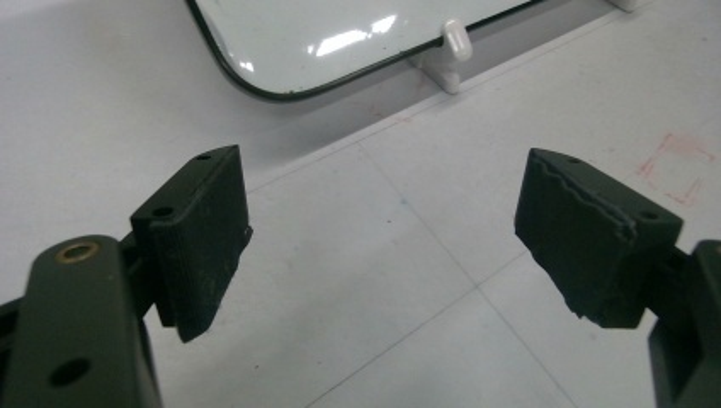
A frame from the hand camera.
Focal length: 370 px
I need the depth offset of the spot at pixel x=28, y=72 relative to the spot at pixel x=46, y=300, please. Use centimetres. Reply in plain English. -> It's 15.5 centimetres deeper.
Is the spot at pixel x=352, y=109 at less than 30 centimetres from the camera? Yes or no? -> yes
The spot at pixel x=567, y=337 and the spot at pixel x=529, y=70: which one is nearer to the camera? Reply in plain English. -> Closer: the spot at pixel x=567, y=337
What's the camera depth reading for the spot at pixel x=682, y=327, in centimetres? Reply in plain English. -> About 6.5 centimetres.
